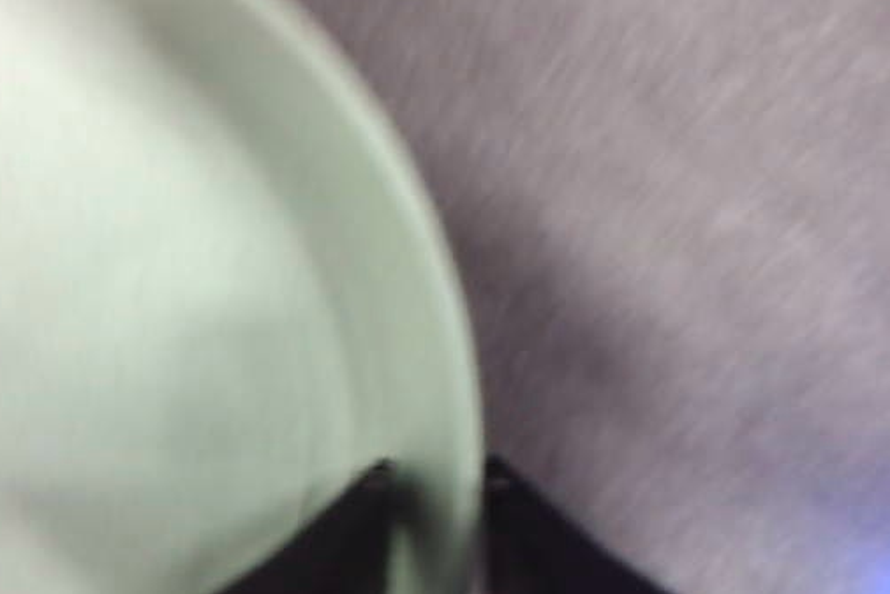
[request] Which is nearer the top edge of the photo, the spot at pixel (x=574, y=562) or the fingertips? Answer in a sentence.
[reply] The fingertips are closer to the top edge than the spot at pixel (x=574, y=562).
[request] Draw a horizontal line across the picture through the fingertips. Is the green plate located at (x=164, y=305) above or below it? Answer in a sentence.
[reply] In the picture, the green plate located at (x=164, y=305) is above the fingertips.
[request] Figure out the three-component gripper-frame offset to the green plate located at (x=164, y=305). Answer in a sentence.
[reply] My fingers reach the green plate located at (x=164, y=305) once I move 2.0 in left, 0.9 in up and 1.1 in forward.
